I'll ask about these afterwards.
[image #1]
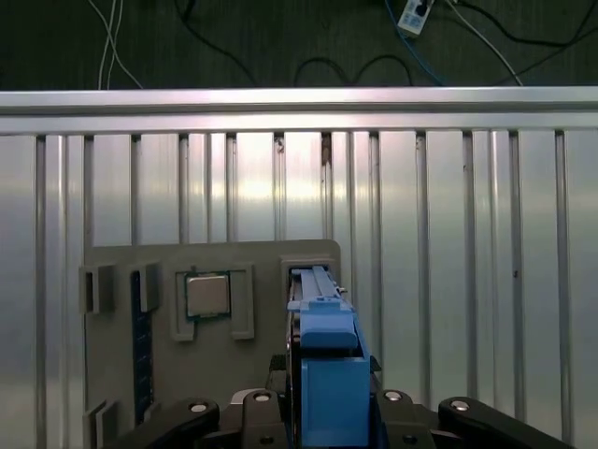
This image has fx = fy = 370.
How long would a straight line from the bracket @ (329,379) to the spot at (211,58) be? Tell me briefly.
Close to 123.1cm.
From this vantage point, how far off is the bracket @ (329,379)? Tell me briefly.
I'd say 11.3cm.
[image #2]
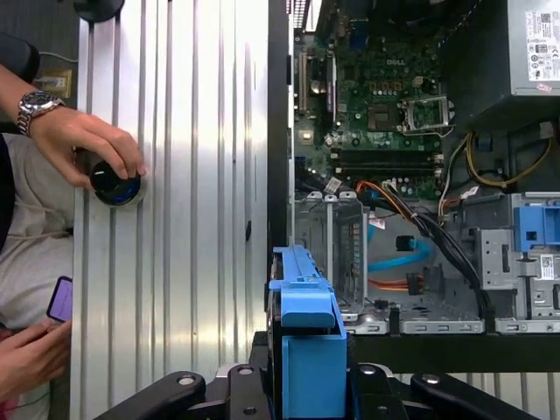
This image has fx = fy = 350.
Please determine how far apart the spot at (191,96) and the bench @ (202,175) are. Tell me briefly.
Approximately 12.2cm.
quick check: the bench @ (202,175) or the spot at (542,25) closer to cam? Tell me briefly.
The closer one is the spot at (542,25).
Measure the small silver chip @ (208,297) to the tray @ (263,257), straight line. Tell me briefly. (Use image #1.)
Estimated: 5.2cm.
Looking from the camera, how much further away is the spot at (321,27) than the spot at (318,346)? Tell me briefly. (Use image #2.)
Close to 38.0cm.
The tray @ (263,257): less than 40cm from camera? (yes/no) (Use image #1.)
yes
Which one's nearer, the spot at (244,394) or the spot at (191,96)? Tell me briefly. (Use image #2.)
the spot at (244,394)
